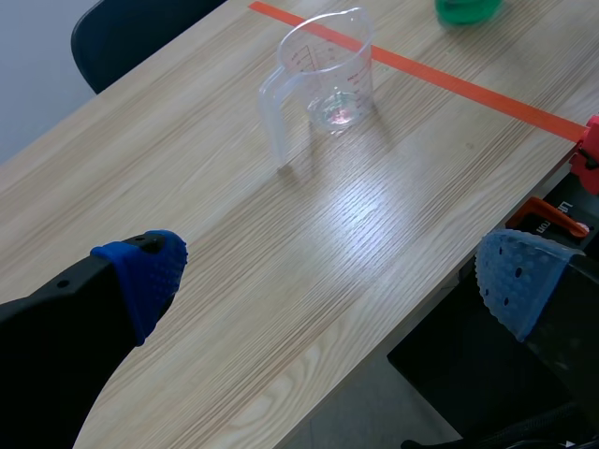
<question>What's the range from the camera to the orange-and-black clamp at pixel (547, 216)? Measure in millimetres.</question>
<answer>approximately 485 millimetres</answer>
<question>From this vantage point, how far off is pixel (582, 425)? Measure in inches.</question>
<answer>approximately 14.6 inches</answer>
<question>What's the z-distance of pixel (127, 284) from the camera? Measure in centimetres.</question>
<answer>approximately 8.4 centimetres</answer>
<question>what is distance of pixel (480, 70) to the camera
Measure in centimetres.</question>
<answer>approximately 38.5 centimetres</answer>
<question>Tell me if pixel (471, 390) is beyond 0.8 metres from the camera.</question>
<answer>nope</answer>
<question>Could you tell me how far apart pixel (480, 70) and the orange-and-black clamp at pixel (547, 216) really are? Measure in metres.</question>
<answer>approximately 0.228 metres</answer>
